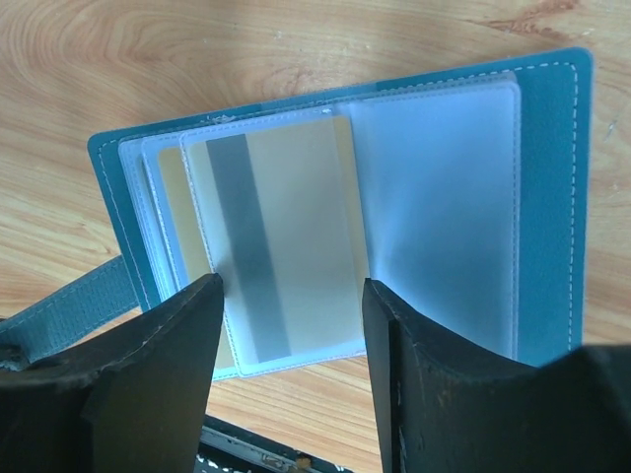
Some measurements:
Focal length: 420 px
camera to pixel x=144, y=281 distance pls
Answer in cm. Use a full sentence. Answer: In camera coordinates, pixel x=144, y=281 has a depth of 14.8 cm.
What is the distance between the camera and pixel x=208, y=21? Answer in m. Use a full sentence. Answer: The distance from the camera to pixel x=208, y=21 is 0.149 m.
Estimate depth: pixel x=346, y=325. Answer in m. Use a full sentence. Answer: In this image, the depth of pixel x=346, y=325 is roughly 0.160 m.
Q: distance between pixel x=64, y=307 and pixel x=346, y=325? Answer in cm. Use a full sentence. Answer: A straight line from pixel x=64, y=307 to pixel x=346, y=325 would be 9.6 cm long.
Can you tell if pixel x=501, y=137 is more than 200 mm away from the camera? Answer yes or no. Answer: No.
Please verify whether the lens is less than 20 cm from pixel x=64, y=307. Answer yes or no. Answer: Yes.
